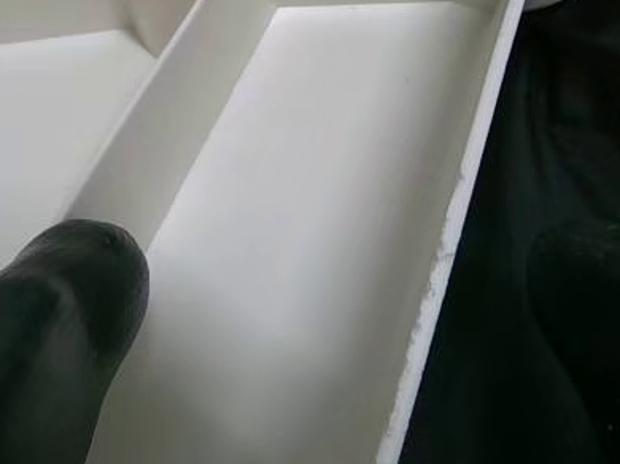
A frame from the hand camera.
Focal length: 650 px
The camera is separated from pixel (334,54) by 18.2 cm.
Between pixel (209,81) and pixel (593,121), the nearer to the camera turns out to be pixel (209,81).
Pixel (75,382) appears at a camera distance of 7.3 cm.
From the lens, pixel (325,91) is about 17.5 cm away.
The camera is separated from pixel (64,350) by 7.0 cm.
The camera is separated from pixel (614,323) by 7.9 cm.
